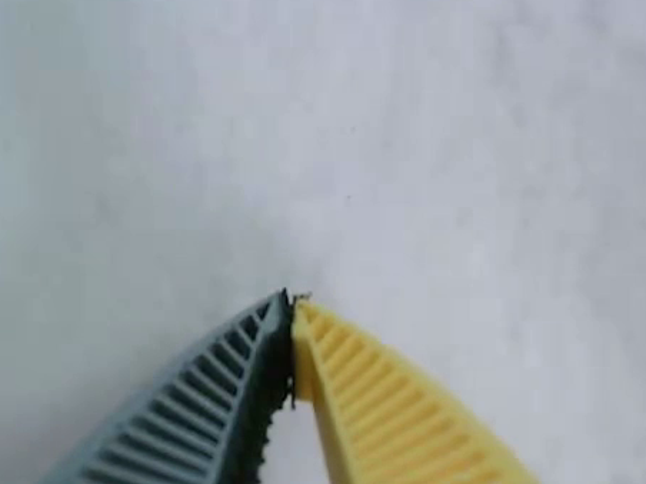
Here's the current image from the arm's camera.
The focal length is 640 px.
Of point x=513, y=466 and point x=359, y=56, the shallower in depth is point x=513, y=466.
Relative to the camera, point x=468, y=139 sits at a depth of 18.0 cm.
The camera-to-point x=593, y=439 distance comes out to 16.3 cm.
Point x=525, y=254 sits 17.1 cm from the camera.
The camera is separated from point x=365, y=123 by 18.6 cm.
